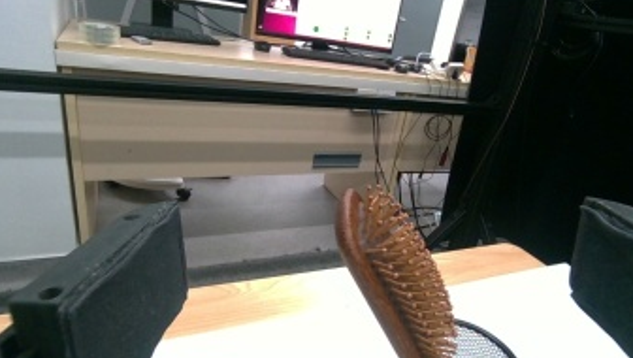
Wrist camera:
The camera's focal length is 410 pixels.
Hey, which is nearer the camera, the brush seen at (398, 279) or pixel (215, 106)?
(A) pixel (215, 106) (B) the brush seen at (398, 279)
B
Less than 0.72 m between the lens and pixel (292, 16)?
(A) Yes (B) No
B
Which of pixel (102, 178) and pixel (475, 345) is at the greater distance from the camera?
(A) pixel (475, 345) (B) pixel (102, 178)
B
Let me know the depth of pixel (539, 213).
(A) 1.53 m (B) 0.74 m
A
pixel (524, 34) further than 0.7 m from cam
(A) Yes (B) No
A
